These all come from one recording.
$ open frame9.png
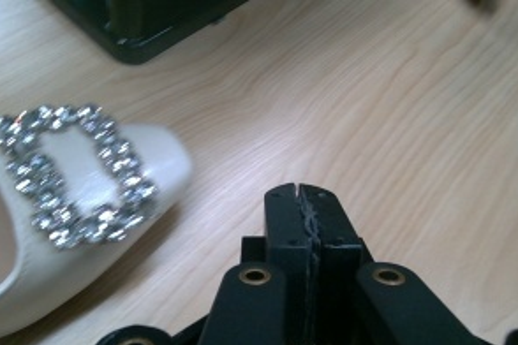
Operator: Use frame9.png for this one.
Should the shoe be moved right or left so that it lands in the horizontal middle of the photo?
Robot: right
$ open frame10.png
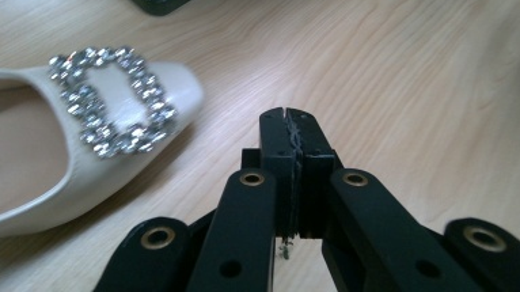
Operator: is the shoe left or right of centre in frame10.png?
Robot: left
